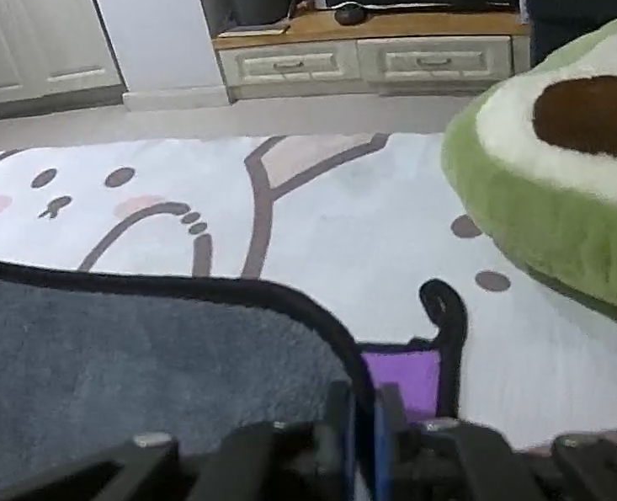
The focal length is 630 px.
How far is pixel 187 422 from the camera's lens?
17.8 cm

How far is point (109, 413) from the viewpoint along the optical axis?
18.9 cm

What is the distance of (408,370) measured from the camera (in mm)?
273

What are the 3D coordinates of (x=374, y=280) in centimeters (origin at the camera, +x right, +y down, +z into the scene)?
(3.4, 1.6, 32.5)

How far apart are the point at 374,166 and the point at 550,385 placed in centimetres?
19.6

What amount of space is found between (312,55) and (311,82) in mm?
105

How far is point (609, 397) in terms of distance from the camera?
0.241 meters

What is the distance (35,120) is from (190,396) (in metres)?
2.705

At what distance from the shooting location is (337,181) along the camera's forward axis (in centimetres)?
39.7

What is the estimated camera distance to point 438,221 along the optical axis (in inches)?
13.72

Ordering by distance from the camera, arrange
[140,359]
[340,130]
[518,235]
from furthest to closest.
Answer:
[340,130] → [518,235] → [140,359]

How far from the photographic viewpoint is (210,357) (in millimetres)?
181

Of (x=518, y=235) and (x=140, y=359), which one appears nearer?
(x=140, y=359)

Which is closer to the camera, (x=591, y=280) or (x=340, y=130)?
(x=591, y=280)

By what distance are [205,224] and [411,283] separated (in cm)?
14.3

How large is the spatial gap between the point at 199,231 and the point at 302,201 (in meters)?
0.067

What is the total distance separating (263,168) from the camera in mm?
426

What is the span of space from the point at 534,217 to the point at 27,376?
21.1cm

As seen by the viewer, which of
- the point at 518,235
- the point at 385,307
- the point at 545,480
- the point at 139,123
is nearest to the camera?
the point at 545,480

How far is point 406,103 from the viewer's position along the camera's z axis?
6.415 ft

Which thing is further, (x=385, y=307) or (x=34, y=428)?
(x=385, y=307)

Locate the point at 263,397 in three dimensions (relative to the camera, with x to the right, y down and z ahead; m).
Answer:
(-0.013, 0.041, 0.170)

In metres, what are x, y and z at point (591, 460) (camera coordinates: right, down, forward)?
(0.039, 0.030, 0.078)
